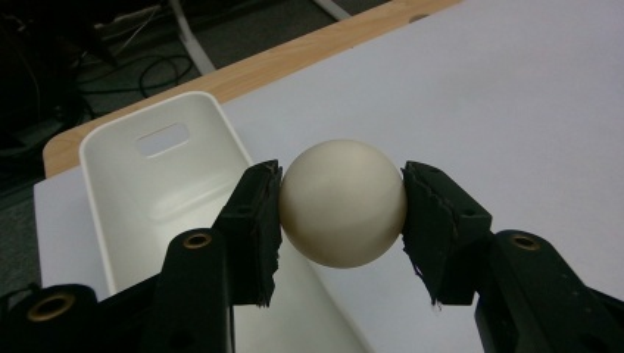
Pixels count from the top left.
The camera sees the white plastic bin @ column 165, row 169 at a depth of 278 millimetres.
